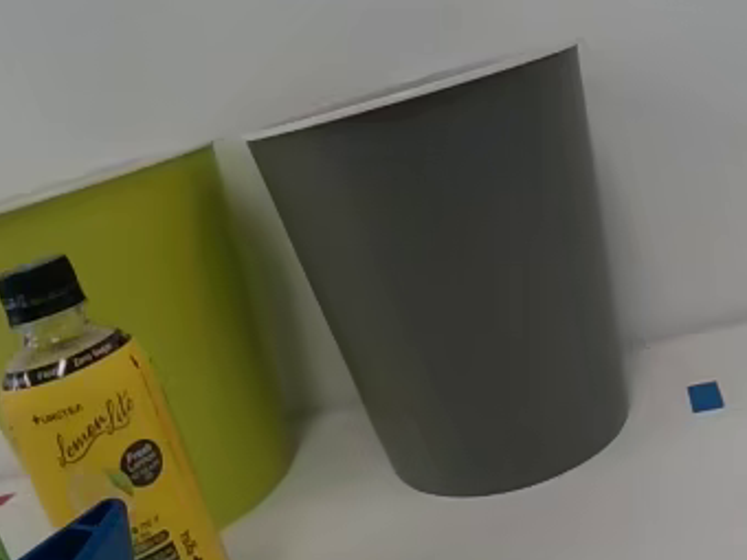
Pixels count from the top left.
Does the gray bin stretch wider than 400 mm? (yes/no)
No
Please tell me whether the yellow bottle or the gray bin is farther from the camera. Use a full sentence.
Seen from the camera, of the yellow bottle and the gray bin the further one is the gray bin.
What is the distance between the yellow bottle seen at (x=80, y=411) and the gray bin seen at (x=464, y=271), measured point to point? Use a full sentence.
The estimated distance from the gray bin seen at (x=464, y=271) to the yellow bottle seen at (x=80, y=411) is 194 mm.
